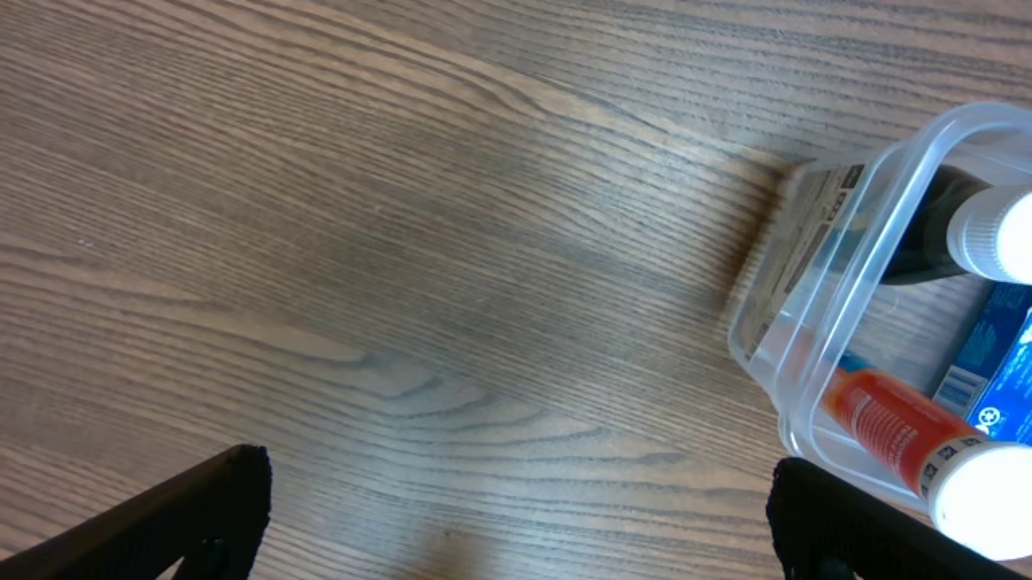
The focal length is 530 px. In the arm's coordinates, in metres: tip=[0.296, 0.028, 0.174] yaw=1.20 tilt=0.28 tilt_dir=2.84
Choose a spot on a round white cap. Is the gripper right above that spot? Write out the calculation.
Round white cap: pixel (990, 223)
Spot straight below the gripper: (523, 294)
Gap right in the picture ≈ 0.139 m
Gap up in the picture ≈ 0.045 m
Picture right, in the arm's axes = (cos(yaw), sin(yaw)) = (cos(1.20), sin(1.20)) = (0.362, 0.932)
Picture up, in the arm's axes = (-sin(yaw), cos(yaw)) = (-0.932, 0.362)
Move = gap right × picture right + gap up × picture up = 0.139 × (0.362, 0.932) + 0.045 × (-0.932, 0.362) = (0.008, 0.146) m
New position = tip + move = (0.296, 0.028) + (0.008, 0.146) = (0.304, 0.174) m
Distance to move = √(0.008² + 0.146²) = 0.146 m
Lined up (within 0.02 m)? 0.146 ≥ 0.02, so no
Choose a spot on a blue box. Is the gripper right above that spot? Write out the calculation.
Blue box: pixel (984, 392)
Spot straight below the gripper: (523, 294)
Gap right in the picture ≈ 0.219 m
Gap up in the picture ≈ -0.038 m
Picture right, in the arm's axes = (cos(yaw), sin(yaw)) = (cos(1.20), sin(1.20)) = (0.362, 0.932)
Picture up, in the arm's axes = (-sin(yaw), cos(yaw)) = (-0.932, 0.362)
Move = gap right × picture right + gap up × picture up = 0.219 × (0.362, 0.932) + (-0.038) × (-0.932, 0.362) = (0.115, 0.190) m
New position = tip + move = (0.296, 0.028) + (0.115, 0.190) = (0.411, 0.218) m
Distance to move = √(0.115² + 0.190²) = 0.222 m
Lined up (within 0.02 m)? 0.222 ≥ 0.02, so no
